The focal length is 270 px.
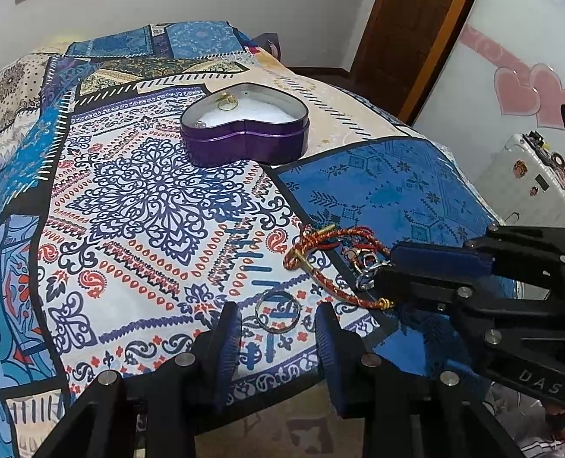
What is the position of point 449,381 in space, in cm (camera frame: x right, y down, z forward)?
(5.1, 4.5, 5.9)

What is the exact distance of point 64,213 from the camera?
136 mm

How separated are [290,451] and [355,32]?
2430mm

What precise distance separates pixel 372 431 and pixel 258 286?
9.7cm

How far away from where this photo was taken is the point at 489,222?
20.0 cm

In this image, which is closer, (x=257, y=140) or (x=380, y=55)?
(x=257, y=140)

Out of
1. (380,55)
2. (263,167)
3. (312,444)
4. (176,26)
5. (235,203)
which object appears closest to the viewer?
(312,444)

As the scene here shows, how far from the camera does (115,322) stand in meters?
0.097

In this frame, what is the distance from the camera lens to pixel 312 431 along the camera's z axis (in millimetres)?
85

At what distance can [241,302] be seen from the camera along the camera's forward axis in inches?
5.09

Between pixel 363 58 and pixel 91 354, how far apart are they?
235.0 centimetres

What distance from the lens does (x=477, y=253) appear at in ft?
0.374

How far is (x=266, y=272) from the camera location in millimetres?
143

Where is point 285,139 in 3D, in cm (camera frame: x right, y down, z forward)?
(0.2, -6.5, 18.7)

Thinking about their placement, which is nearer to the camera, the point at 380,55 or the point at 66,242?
the point at 66,242

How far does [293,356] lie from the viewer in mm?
112

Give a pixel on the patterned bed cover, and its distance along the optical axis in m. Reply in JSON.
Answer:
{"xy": [149, 207], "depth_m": 0.163}

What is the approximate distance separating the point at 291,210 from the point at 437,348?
0.406ft

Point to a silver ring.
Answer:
(278, 305)
